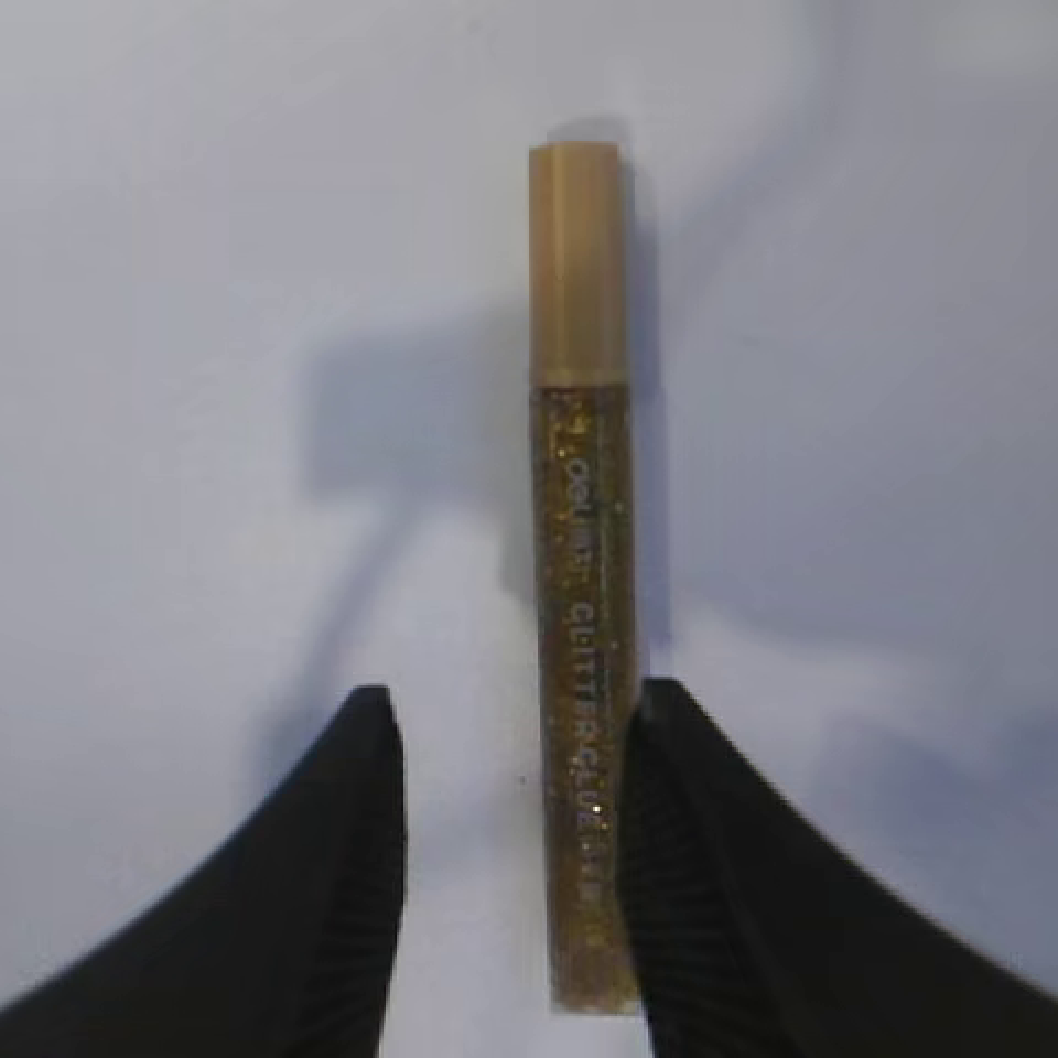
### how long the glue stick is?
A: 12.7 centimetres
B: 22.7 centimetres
A

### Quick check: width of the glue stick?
1.4 centimetres

